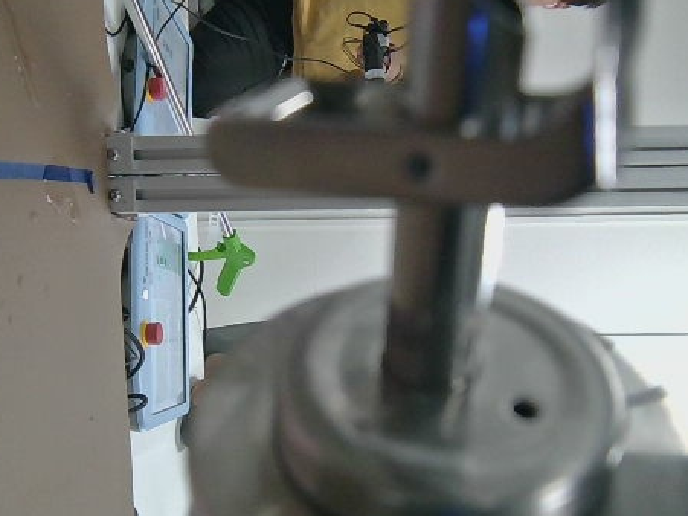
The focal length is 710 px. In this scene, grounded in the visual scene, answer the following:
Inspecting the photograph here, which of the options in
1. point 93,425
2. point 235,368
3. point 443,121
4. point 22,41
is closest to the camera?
point 443,121

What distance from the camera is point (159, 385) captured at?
0.94 metres

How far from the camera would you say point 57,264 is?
0.49 m

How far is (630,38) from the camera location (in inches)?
6.10

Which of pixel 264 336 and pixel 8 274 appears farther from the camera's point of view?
pixel 8 274

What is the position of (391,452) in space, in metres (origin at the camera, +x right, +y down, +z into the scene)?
(0.008, 0.033, 0.120)

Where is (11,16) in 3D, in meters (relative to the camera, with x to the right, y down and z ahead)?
(-0.205, -0.149, 0.437)

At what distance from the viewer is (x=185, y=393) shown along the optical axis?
106.3 centimetres

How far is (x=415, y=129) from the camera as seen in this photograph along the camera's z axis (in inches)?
4.45

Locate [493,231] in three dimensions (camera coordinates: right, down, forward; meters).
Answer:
(0.026, -0.005, 0.122)

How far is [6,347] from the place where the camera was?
417 millimetres

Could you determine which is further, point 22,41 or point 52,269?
point 52,269

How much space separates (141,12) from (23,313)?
1.824ft

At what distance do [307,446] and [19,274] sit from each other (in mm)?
370

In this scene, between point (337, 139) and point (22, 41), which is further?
point (22, 41)

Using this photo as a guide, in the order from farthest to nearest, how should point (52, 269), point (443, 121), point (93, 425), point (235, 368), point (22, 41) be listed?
point (93, 425), point (52, 269), point (22, 41), point (235, 368), point (443, 121)

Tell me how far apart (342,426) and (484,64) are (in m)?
0.07

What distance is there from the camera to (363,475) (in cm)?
11.7

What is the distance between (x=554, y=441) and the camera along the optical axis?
12.3 centimetres

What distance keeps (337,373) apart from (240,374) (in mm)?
23

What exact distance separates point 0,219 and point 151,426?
1.790ft

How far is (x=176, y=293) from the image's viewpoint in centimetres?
103.8

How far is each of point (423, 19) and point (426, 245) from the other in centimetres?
3.6
